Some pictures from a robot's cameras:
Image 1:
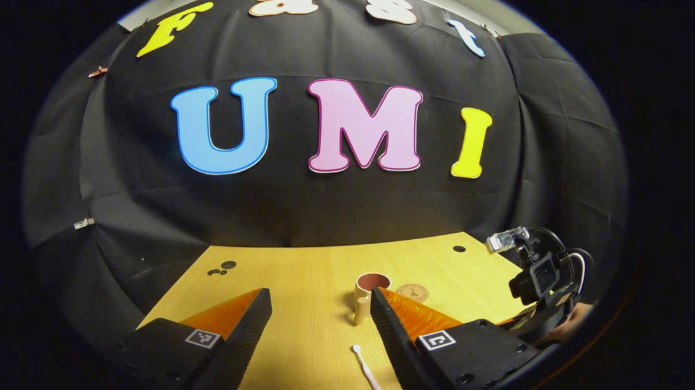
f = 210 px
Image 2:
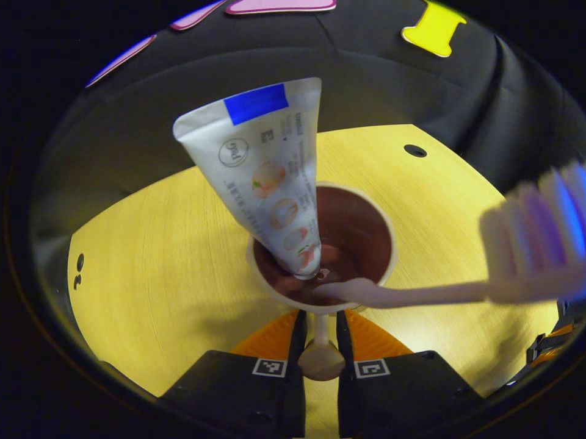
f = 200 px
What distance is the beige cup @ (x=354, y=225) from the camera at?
5.8 inches.
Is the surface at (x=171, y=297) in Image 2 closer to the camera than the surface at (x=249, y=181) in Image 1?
Yes.
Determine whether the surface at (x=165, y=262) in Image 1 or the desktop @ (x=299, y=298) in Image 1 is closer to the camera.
The desktop @ (x=299, y=298) in Image 1.
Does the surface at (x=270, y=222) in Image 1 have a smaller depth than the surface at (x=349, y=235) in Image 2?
No.
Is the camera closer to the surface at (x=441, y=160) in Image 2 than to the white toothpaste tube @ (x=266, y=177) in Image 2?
No.
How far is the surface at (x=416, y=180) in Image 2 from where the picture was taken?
11.6 inches.
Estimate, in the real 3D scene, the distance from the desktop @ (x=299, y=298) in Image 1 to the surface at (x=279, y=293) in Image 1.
2.1 inches.
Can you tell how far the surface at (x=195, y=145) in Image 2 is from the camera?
1.9 inches.
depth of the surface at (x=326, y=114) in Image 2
12.8 inches.
